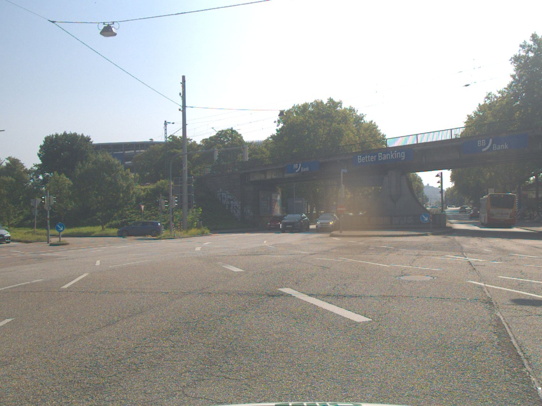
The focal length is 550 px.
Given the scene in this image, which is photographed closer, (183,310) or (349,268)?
(183,310)

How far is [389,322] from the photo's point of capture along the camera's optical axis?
676 cm

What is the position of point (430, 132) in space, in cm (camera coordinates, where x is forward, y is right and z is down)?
(4266, 1253, -527)

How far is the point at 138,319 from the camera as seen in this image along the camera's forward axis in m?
7.54

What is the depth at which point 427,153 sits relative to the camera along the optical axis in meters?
44.0

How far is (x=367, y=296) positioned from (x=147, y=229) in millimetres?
44420

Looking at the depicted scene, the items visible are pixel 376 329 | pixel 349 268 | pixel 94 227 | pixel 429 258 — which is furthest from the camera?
pixel 94 227

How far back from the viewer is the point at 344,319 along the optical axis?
705 cm

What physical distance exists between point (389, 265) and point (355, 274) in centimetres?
210

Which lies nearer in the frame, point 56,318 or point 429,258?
point 56,318

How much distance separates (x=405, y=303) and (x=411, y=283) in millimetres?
2076

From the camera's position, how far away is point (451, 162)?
4430 centimetres

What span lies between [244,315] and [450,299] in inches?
125

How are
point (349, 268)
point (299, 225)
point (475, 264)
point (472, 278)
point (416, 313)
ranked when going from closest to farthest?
point (416, 313)
point (472, 278)
point (349, 268)
point (475, 264)
point (299, 225)

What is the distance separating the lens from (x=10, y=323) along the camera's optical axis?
7655 mm

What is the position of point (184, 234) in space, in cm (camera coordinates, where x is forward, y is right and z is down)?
(4464, -699, 242)

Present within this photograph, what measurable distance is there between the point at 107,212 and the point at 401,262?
63588mm

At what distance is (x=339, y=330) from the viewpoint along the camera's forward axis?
6.47 metres

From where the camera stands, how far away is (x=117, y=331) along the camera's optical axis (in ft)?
22.3

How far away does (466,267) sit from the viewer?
12713 mm

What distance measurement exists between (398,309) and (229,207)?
192ft

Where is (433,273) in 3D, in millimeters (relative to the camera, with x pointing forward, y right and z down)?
(11239, 3359, 1402)

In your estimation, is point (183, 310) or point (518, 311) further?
point (183, 310)
